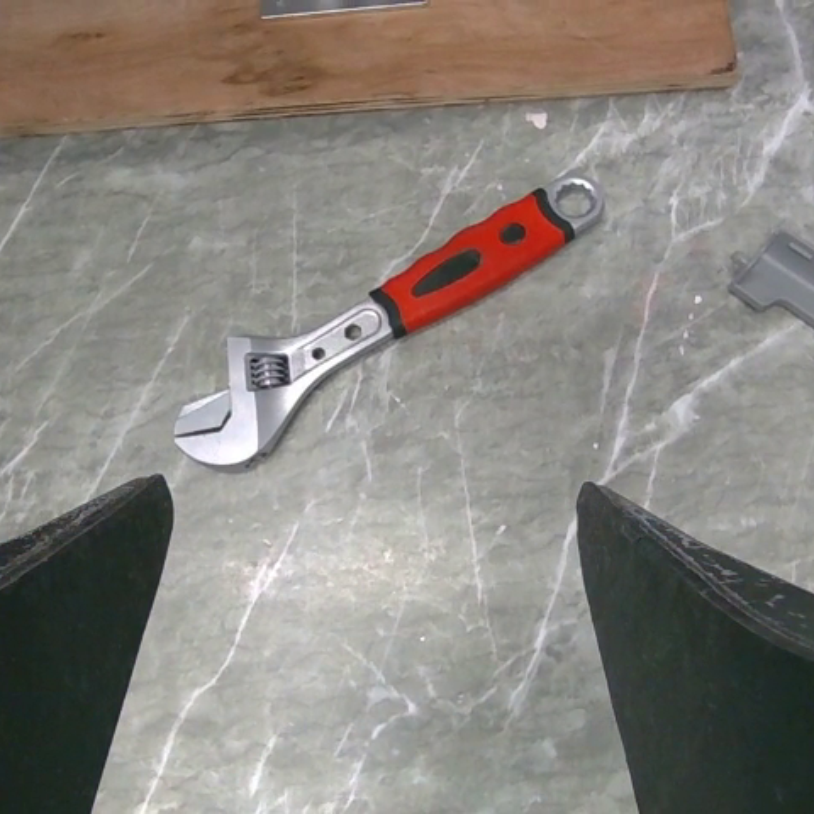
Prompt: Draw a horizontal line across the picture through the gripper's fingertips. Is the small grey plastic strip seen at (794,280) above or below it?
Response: In the picture, the small grey plastic strip seen at (794,280) is above the gripper's fingertips.

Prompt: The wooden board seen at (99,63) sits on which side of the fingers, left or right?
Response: My answer: left.

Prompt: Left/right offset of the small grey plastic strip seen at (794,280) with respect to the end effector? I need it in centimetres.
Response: Just about 20.3 centimetres to the right.

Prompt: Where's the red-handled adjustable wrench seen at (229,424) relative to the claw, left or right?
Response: It's left for the red-handled adjustable wrench seen at (229,424).

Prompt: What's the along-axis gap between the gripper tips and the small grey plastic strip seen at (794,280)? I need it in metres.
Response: Still 0.204 metres.

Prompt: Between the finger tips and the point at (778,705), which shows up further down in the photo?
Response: The point at (778,705) is further down in the photo.

